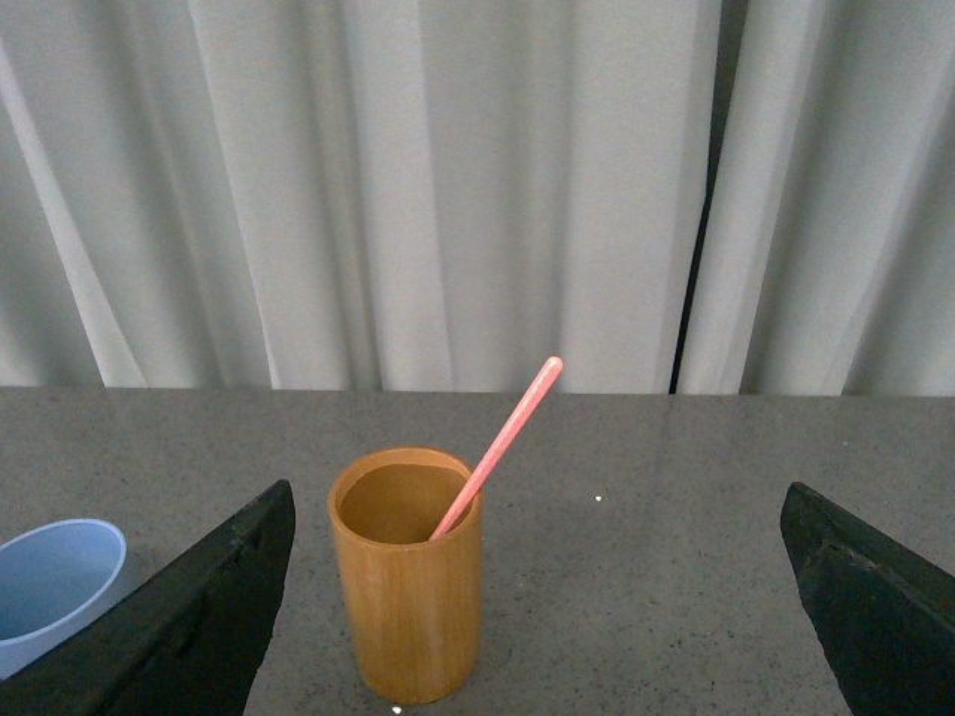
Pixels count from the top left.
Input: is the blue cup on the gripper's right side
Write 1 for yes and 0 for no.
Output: 0
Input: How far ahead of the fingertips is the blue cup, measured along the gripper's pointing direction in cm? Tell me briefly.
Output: It's 15.7 centimeters.
